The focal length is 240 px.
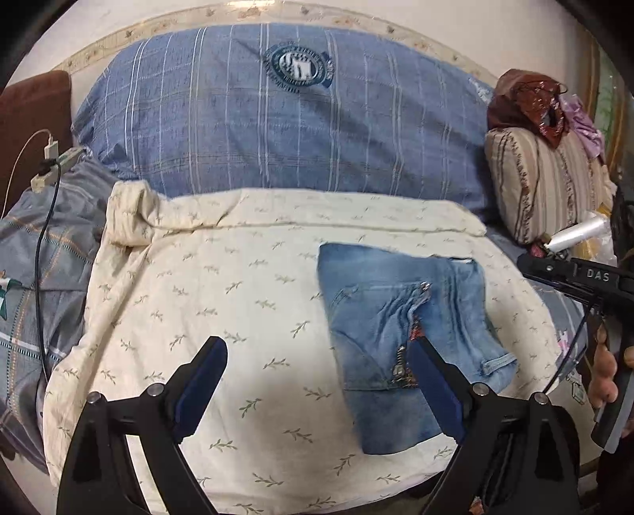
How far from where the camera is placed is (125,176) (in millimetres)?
369

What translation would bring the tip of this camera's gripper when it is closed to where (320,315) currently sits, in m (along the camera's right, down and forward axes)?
(0.006, 0.015, 0.152)

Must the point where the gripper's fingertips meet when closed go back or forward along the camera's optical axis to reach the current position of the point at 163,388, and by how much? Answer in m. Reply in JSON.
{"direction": "back", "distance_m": 0.064}

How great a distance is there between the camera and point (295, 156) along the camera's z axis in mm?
462

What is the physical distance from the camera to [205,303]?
0.28 m

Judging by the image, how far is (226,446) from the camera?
0.17m

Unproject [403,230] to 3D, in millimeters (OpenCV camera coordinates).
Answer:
(167, -80, 438)

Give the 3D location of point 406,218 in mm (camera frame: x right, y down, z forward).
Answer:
(185, -109, 465)

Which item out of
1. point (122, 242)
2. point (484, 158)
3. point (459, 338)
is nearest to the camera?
point (459, 338)

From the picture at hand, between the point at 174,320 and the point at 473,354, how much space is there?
1.091 ft

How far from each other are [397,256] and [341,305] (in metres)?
0.09

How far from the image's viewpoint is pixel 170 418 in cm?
5.7

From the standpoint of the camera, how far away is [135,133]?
0.34 meters

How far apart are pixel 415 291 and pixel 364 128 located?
1.324 feet

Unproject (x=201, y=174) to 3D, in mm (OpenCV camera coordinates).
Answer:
(-235, -202, 430)

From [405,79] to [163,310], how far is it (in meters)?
0.69

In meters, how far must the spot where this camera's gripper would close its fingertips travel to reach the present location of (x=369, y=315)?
0.11

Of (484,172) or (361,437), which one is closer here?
(361,437)

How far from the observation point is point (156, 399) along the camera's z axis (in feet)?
0.20

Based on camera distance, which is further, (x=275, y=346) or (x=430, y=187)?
(x=430, y=187)

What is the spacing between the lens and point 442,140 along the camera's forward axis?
50.1 centimetres

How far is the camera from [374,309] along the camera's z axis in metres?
0.23

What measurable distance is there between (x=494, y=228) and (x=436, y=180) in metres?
0.25

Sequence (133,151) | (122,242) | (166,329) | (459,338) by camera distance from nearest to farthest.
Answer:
(459,338)
(166,329)
(122,242)
(133,151)

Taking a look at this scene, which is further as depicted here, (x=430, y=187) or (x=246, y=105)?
(x=430, y=187)

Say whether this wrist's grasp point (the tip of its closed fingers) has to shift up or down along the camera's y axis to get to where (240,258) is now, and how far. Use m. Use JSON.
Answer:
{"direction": "up", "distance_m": 0.056}

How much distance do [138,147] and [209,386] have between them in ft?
1.74
